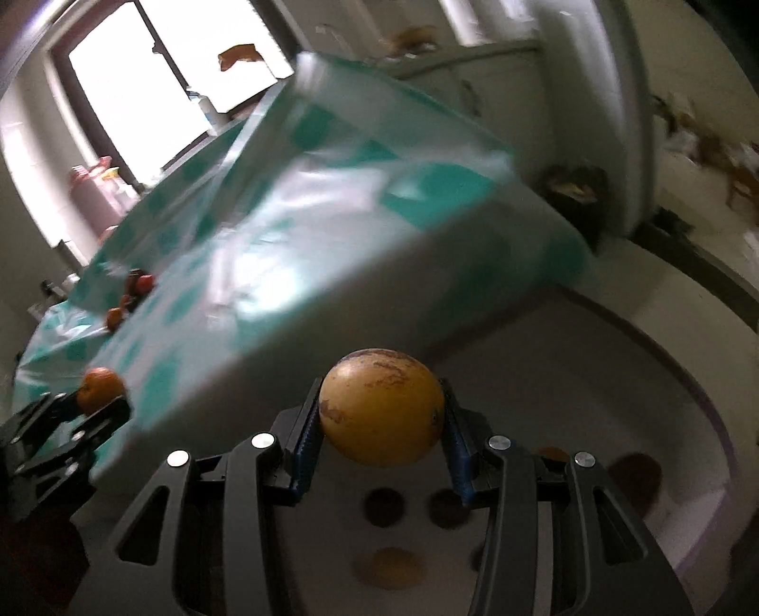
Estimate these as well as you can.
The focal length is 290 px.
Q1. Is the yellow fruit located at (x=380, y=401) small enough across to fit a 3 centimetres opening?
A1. no

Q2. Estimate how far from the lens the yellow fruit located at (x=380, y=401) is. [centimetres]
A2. 8.8 centimetres

